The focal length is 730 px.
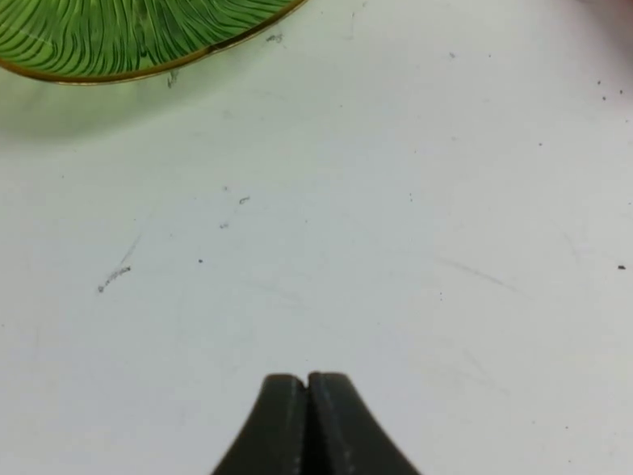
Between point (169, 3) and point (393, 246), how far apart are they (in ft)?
0.464

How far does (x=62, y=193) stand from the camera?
31.4 centimetres

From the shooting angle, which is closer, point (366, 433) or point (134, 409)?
point (366, 433)

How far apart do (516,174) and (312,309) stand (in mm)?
95

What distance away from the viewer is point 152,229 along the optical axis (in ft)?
1.004

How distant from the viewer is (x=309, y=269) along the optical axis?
0.294 meters

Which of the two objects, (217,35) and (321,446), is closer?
(321,446)

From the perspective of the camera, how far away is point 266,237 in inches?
11.75

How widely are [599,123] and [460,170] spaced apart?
2.15 inches

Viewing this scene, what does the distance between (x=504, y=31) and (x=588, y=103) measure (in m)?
0.044

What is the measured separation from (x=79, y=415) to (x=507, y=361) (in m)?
0.172

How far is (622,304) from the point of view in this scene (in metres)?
0.276

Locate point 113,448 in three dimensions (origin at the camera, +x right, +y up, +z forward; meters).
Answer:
(-0.082, -0.086, 0.293)

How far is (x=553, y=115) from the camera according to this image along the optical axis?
0.953 feet

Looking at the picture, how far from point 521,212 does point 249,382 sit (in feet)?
0.410

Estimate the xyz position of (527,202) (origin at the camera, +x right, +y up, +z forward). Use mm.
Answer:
(81, 14, 287)

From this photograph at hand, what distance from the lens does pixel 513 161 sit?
0.290m

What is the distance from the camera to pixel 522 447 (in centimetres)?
27.3

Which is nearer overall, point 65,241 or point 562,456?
point 562,456

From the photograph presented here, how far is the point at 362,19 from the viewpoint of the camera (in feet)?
1.008

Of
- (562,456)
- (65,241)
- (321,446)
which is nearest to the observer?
(321,446)

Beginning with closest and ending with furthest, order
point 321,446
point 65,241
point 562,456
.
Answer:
point 321,446
point 562,456
point 65,241

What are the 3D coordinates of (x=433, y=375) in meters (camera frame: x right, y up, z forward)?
(0.045, -0.052, 0.281)
